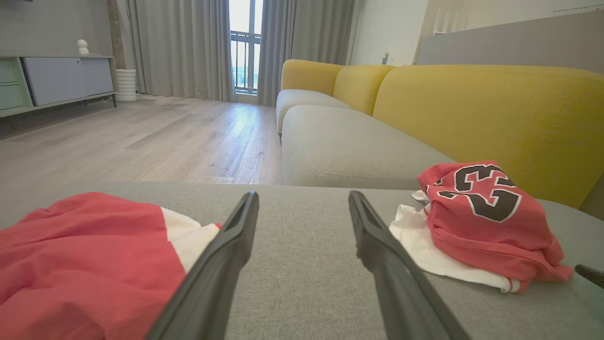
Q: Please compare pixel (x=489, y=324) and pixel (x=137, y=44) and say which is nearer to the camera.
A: pixel (x=489, y=324)
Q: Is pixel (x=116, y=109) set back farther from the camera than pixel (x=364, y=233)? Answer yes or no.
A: yes
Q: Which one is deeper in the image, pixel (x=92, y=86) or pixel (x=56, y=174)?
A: pixel (x=92, y=86)
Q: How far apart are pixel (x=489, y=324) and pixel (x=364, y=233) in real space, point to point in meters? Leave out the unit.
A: 0.207
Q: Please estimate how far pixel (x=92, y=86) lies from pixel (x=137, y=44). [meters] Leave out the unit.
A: 1.426
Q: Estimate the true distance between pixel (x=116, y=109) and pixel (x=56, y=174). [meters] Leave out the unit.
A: 1.538
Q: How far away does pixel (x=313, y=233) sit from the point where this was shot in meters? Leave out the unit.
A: 0.278
